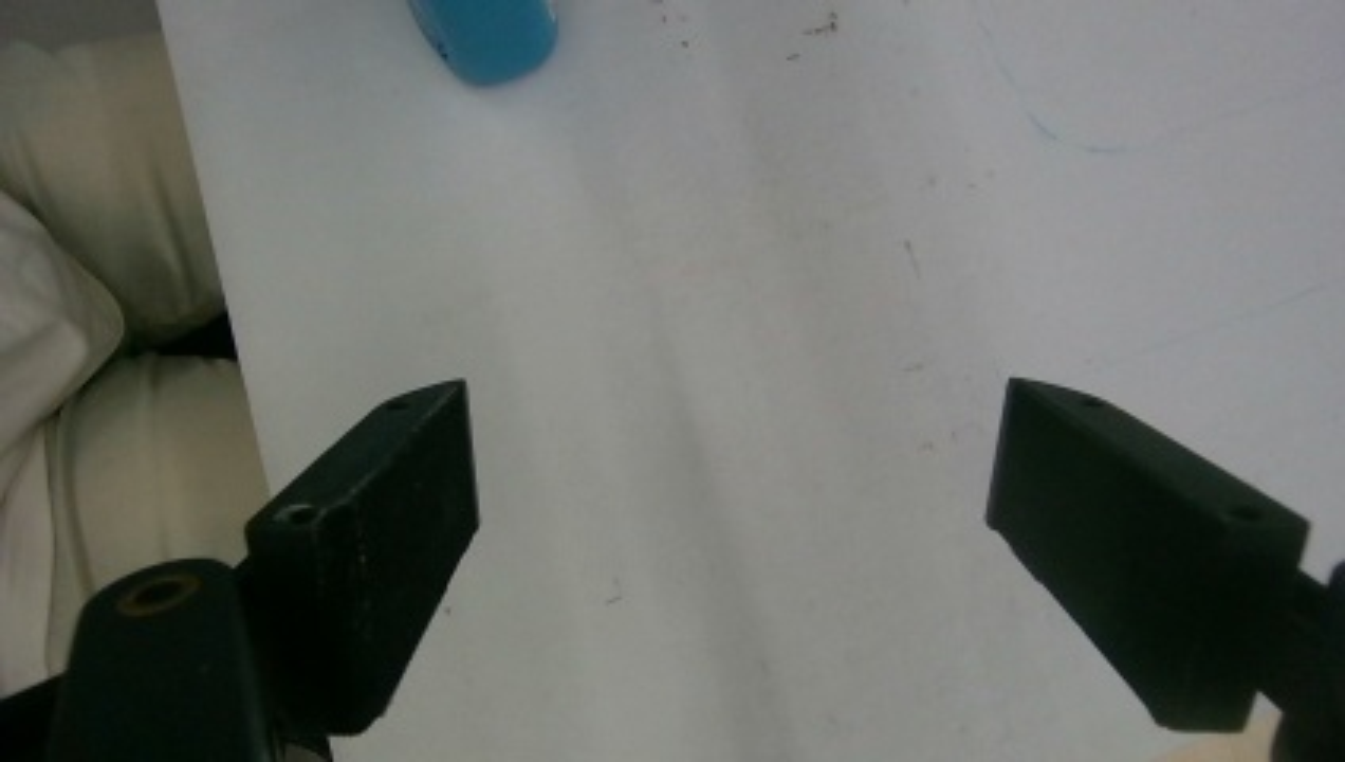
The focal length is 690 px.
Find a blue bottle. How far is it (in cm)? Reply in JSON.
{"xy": [493, 36], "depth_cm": 22.8}
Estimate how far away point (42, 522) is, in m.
0.315
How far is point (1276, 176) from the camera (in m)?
0.251
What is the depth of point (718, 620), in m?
0.224
